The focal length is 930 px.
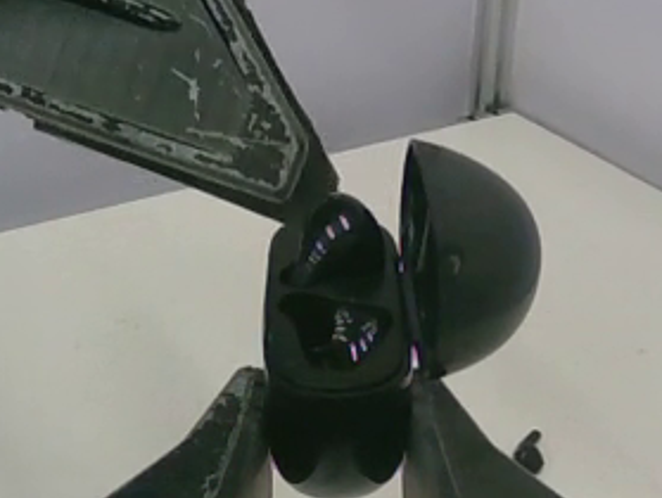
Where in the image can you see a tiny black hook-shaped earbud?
(535, 449)

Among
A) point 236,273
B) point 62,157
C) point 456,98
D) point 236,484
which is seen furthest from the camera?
point 456,98

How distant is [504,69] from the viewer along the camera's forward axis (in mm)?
948

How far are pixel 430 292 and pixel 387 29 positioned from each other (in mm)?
800

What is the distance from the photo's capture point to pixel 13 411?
1.718 ft

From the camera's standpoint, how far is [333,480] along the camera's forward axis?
12.7 cm

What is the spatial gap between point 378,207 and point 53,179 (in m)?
0.285

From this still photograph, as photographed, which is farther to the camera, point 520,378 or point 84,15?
point 520,378

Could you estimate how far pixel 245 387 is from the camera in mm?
134

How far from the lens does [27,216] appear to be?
80.4 cm

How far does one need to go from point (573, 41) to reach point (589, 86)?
45 millimetres

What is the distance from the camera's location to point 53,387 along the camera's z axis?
1.780 ft

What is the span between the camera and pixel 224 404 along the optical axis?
0.417 ft

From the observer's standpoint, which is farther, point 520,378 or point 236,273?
point 236,273

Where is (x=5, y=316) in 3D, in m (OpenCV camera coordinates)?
(-0.213, 0.045, 0.607)

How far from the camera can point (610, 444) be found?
0.497 m

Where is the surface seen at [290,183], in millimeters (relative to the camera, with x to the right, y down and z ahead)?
(-7, -12, 166)

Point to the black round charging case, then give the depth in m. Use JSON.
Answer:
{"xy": [345, 361], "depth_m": 0.124}

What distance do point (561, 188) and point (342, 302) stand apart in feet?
2.173
